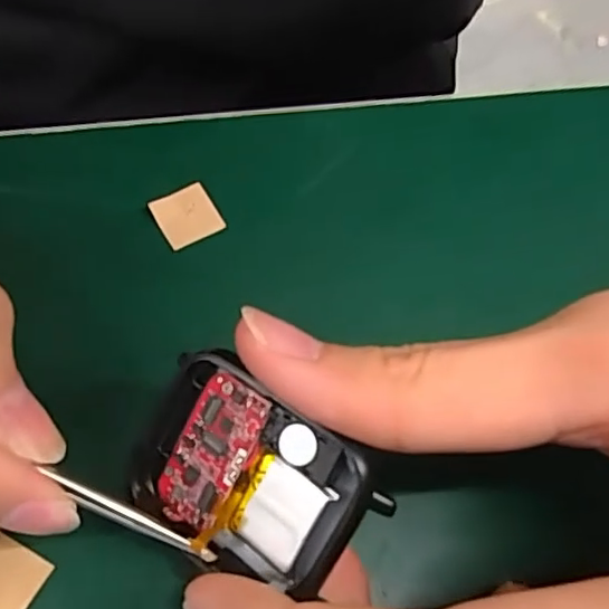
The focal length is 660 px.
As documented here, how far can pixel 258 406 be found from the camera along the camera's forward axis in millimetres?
122

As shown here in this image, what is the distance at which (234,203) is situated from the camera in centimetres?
17.4

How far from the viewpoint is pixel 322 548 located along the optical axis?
0.11 meters

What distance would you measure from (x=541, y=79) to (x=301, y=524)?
1.42 metres

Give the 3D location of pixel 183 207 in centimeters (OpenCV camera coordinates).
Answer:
(-3.2, -2.5, 17.1)

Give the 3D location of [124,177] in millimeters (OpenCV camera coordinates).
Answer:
(-48, -33, 170)

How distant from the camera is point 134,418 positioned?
14.6cm

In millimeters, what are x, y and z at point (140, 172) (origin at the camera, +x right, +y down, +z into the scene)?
(-44, -35, 172)

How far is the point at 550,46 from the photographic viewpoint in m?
1.38

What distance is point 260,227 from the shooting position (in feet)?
0.56

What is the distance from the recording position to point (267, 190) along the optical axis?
177 mm

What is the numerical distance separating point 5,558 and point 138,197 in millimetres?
92

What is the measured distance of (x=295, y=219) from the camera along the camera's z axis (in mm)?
175

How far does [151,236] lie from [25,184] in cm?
3.3

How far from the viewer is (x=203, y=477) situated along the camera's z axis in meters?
0.12

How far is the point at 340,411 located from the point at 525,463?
62mm
